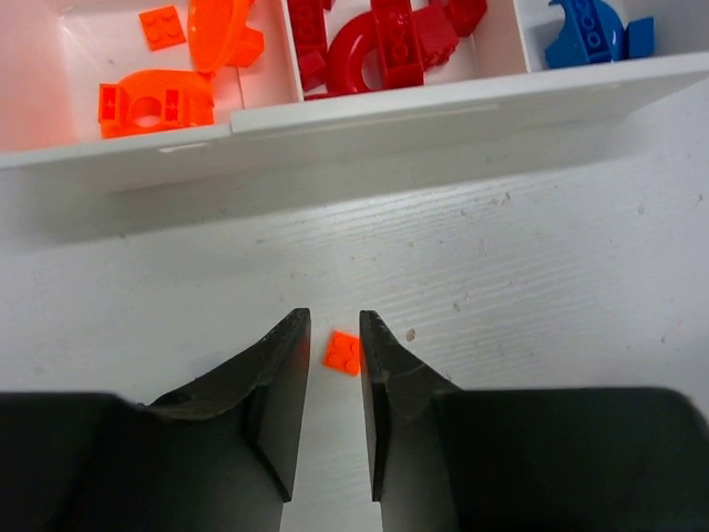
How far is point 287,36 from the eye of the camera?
0.152 meters

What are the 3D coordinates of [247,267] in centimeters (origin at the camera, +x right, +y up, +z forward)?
(-4.7, 0.2, 18.8)

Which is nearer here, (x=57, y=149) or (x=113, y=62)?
(x=57, y=149)

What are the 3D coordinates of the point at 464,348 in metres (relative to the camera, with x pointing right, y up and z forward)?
(0.049, -0.034, 0.196)

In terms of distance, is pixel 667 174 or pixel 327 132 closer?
pixel 327 132

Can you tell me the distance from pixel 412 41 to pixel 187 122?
0.097 metres

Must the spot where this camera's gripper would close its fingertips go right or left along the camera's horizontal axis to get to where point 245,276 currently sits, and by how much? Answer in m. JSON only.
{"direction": "left", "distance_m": 0.043}

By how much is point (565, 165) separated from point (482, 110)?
7.9cm

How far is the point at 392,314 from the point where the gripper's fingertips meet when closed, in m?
0.049

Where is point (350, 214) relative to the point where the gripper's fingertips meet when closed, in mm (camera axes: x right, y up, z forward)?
(3, 42, 44)

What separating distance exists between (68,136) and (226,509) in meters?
0.176

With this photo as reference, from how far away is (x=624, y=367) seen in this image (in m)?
0.203

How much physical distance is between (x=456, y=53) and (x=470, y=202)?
0.068m

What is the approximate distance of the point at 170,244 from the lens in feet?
0.607

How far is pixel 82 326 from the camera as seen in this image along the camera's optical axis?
0.179 meters

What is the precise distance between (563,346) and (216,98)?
19.2 cm

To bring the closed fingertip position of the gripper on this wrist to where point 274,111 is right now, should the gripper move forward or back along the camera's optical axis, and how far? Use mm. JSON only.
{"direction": "back", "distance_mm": 20}

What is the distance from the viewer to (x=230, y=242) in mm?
188

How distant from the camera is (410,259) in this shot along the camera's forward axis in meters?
0.196

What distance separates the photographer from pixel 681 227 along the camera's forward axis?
0.690 ft

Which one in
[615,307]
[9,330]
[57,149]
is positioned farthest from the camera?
[615,307]

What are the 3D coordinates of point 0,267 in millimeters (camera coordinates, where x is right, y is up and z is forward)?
(-148, 2, 178)

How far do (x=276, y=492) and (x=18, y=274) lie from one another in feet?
0.514

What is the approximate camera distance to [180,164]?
155mm

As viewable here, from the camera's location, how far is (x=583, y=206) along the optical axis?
20.6cm

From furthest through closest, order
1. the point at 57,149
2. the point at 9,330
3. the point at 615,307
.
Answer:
the point at 615,307, the point at 9,330, the point at 57,149
